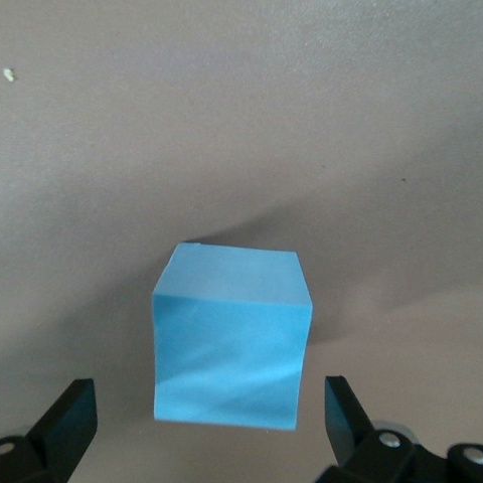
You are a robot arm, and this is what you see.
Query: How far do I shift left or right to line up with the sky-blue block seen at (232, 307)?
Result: right: 0.9cm
